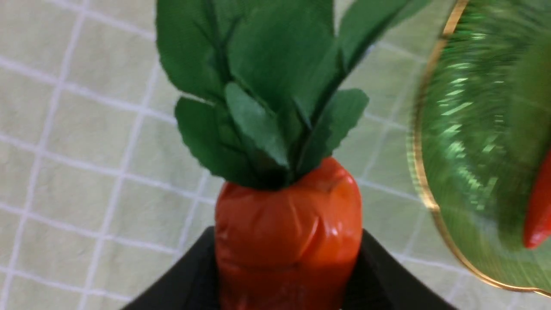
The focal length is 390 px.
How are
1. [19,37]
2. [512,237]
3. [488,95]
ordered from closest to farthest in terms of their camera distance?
[19,37], [488,95], [512,237]

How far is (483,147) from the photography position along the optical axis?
24.1cm

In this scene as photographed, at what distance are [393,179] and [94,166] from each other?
0.183m

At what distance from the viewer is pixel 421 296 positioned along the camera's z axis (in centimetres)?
7.8

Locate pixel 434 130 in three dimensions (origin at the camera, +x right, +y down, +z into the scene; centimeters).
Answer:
(9.5, -1.8, 23.4)

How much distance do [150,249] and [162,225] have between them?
0.061ft

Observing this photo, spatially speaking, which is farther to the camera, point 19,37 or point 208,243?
point 19,37

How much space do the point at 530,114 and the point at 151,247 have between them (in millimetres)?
250

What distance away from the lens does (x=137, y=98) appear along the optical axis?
0.223m

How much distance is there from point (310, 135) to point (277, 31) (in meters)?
0.024

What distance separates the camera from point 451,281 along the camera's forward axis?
10.50 inches

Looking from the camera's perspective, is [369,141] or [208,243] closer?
[208,243]

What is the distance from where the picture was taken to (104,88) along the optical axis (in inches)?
8.70

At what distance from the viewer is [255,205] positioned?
0.281ft

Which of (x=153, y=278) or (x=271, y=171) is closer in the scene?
(x=271, y=171)

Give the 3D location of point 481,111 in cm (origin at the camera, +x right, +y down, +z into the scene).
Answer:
(12.3, -2.9, 23.6)

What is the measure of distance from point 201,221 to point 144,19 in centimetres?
12.3

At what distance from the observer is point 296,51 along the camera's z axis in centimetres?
8.5

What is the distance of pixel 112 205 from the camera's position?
23.8 cm

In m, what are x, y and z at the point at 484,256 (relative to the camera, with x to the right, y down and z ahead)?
(0.136, 0.063, 0.257)

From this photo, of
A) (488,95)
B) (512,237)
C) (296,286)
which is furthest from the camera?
(512,237)

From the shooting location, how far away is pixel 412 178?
24.8 cm

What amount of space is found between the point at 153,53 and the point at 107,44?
0.082ft
